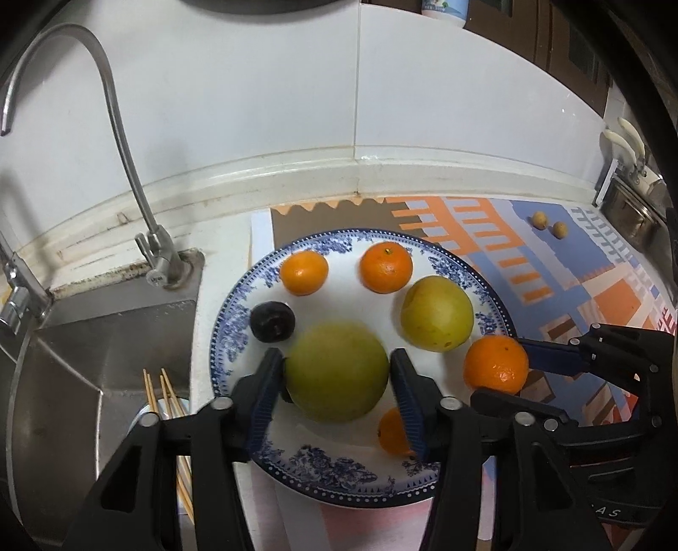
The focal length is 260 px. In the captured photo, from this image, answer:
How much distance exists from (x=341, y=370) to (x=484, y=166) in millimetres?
379

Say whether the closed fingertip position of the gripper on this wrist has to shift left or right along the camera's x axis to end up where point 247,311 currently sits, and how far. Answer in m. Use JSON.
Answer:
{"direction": "left", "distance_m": 0.062}

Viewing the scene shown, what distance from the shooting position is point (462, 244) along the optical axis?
0.815 ft

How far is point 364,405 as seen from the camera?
0.097 metres

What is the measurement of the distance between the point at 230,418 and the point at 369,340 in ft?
0.194

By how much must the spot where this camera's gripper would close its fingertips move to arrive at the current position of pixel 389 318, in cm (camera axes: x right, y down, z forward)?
(3.9, -1.3, 5.2)

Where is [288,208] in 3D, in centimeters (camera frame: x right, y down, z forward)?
(-5.1, -8.6, 27.2)

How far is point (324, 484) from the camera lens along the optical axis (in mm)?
103

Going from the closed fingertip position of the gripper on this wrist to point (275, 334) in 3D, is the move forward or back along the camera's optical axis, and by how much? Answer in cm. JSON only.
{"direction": "forward", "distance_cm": 2.8}

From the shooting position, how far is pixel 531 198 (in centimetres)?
34.6

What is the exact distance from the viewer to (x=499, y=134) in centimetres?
28.4

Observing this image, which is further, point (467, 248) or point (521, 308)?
point (467, 248)

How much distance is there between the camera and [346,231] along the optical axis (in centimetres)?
23.5

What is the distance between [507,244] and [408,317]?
0.660 feet

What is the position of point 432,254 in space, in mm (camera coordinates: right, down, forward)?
(86, -29, 218)

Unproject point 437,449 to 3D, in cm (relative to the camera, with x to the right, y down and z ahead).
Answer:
(3.0, 4.7, 6.1)

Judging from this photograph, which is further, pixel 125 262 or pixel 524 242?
pixel 524 242

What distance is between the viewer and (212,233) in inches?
10.20

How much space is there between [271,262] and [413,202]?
18.7cm

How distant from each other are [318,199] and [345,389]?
0.244 m

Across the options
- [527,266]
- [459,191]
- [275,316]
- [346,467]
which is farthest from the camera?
[459,191]

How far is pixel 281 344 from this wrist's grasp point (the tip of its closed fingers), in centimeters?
5.1

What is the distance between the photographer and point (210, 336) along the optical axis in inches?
6.90

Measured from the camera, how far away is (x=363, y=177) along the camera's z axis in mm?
293

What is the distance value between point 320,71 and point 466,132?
0.698ft

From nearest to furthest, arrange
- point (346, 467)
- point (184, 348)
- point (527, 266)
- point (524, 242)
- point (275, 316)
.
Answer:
point (346, 467)
point (275, 316)
point (184, 348)
point (527, 266)
point (524, 242)

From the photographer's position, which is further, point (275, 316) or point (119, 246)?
point (119, 246)
